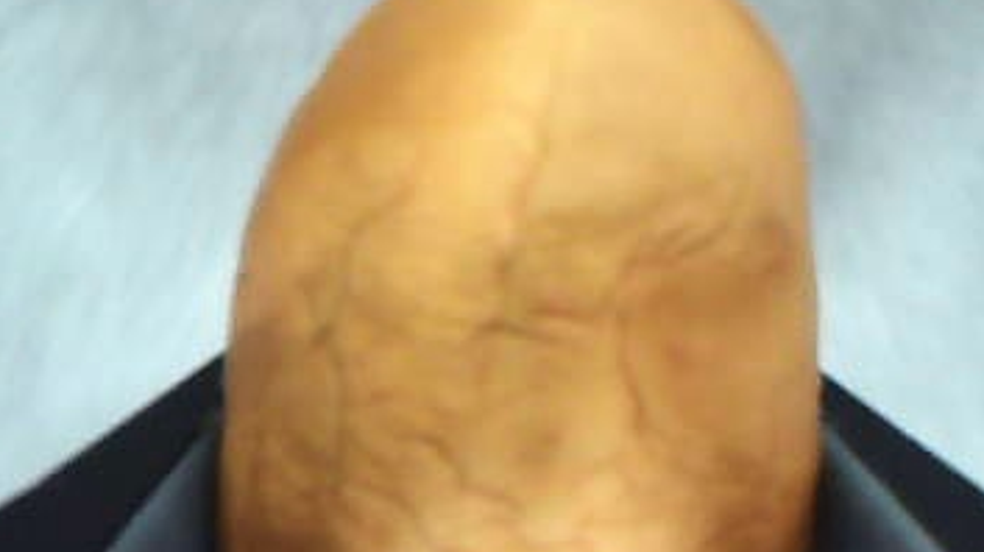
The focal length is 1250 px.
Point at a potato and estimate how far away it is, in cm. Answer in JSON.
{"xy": [519, 458], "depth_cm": 8.6}
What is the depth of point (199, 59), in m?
0.190
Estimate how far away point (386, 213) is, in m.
0.090
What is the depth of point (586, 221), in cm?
8.9
